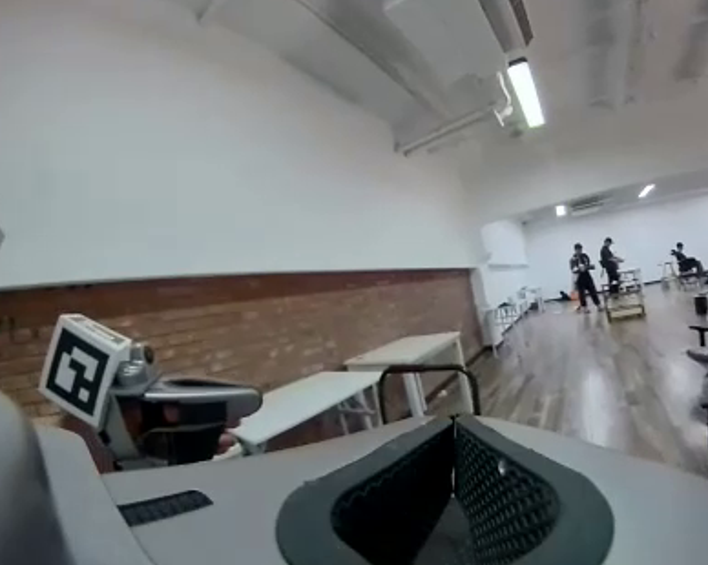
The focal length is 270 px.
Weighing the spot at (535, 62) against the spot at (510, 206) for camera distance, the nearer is the spot at (535, 62).
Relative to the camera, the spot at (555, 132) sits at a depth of 9.5 ft.
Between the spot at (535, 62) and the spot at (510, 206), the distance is 6.6 ft.
